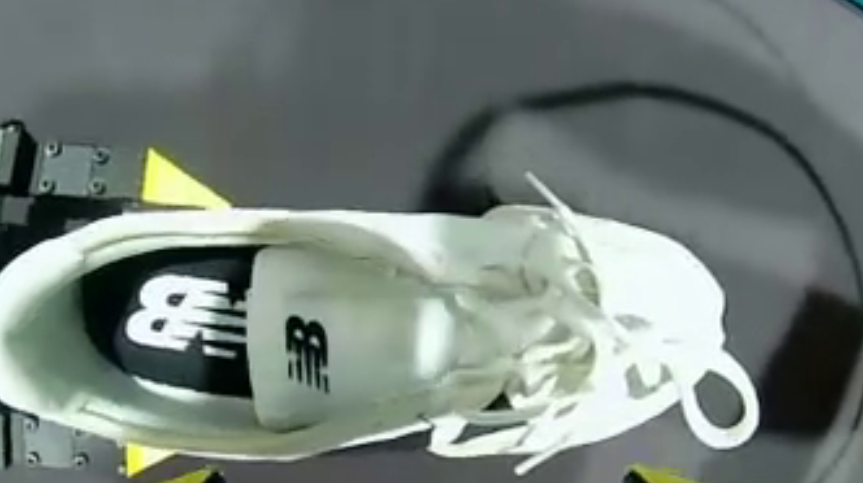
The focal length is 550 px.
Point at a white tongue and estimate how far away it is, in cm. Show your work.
Position in the image: (347, 333)
Opposite edges: (354, 258), (354, 411)
Size in the image = 411 - 258 = 153 px
True size ~ 4.8 cm
Distance = focal length * true size / size in the image = 550 * 4.8 / 153 = 17.3 cm
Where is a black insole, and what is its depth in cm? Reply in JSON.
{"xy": [167, 307], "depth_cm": 18.9}
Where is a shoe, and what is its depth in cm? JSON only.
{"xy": [521, 331], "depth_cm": 17.9}
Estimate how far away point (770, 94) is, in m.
0.304
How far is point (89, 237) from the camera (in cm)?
13.5
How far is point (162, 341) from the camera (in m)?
0.191
